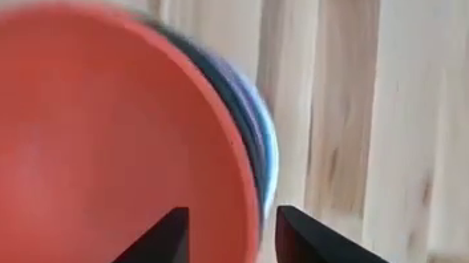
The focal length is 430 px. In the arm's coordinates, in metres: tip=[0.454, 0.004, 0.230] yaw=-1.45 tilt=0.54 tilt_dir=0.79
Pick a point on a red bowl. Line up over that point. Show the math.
Red bowl: pixel (71, 170)
Where the gripper would land: (316, 191)
Offset right in the picture ~ -0.093 m
Offset up in the picture ~ 0.014 m
Picture right, in the arm's axes = (cos(yaw), sin(yaw)) = (cos(-1.45), sin(-1.45)) = (0.121, -0.993)
Picture up, in the arm's axes = (-sin(yaw), cos(yaw)) = (0.993, 0.121)
Move = offset right * picture right + offset up * picture up = -0.093 * (0.121, -0.993) + 0.014 * (0.993, 0.121) = (0.003, 0.094) m
Target = tip + move = (0.454, 0.004) + (0.003, 0.094) = (0.457, 0.098) m
Length of the move = sqrt(0.003**2 + 0.094**2) = 0.094 m
Lined up before moving (within 0.02 m)? 0.094 >= 0.02, so no
